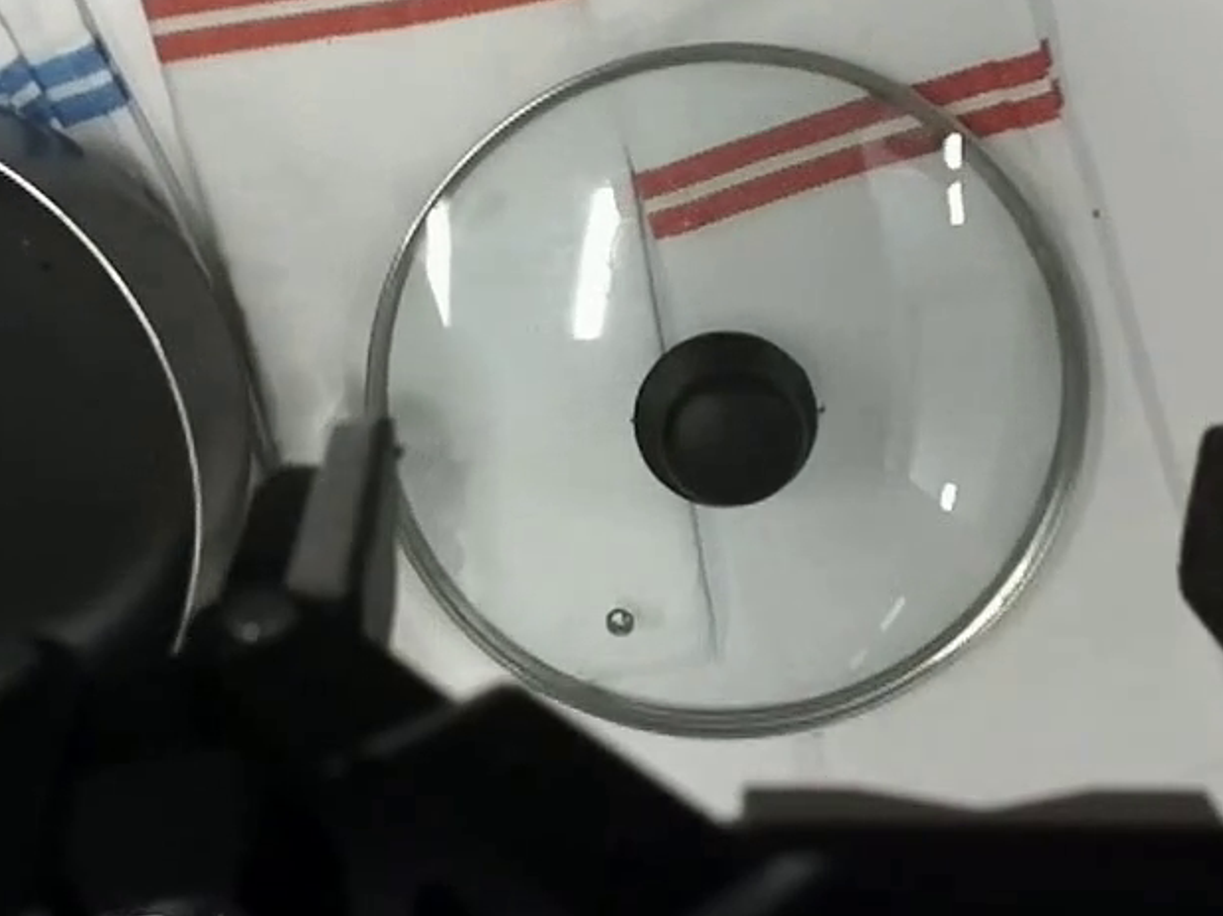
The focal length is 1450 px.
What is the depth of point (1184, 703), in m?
0.521
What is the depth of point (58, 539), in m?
0.529
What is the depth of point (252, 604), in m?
0.117
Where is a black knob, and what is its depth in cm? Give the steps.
Location: (725, 406)
Edge pixels: (634, 419), (816, 419)
Span in the image = 816 - 634 = 182 px
Physical span ≈ 5.9 cm
Depth = focal length * physical span / span in the image = 1450 * 5.9 / 182 = 47.0 cm
